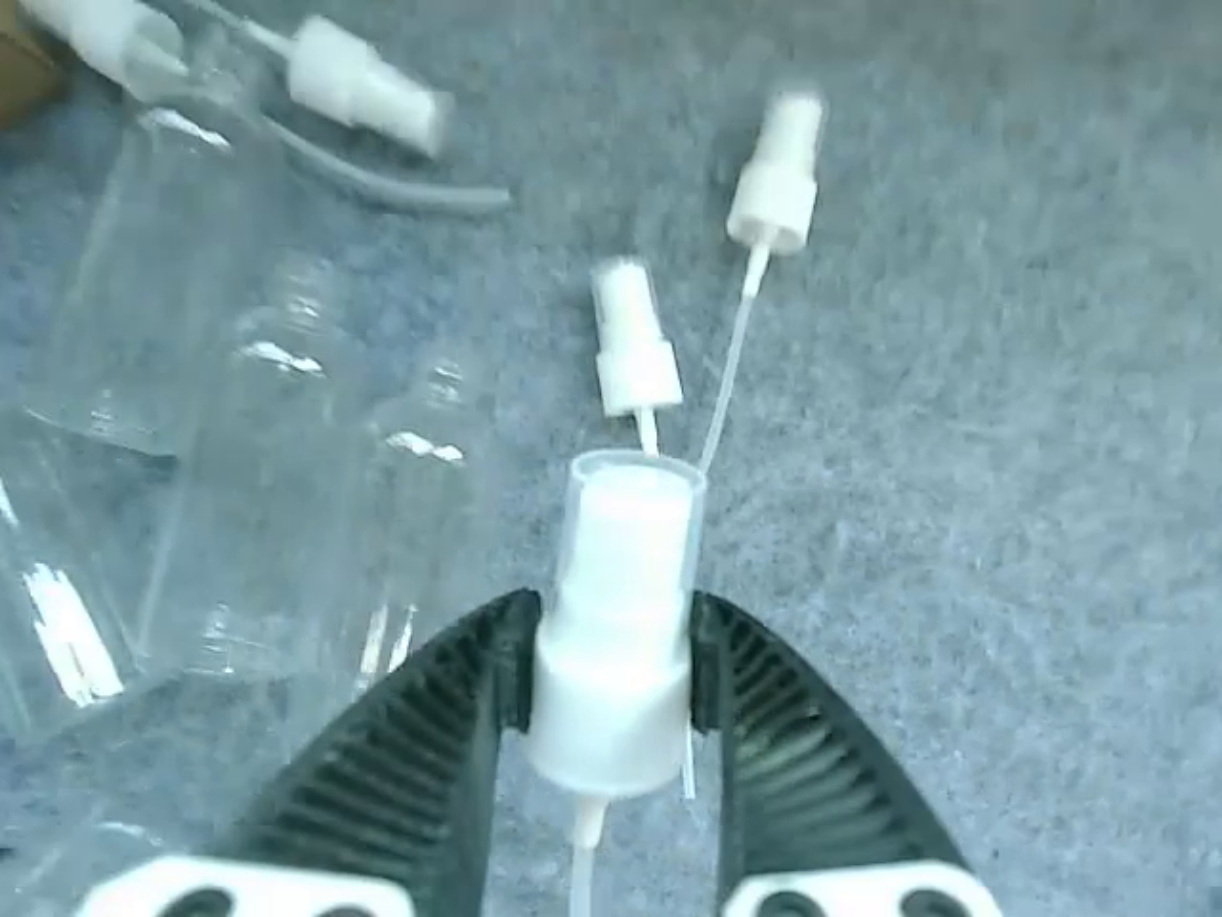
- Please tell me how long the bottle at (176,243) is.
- 4.8 in
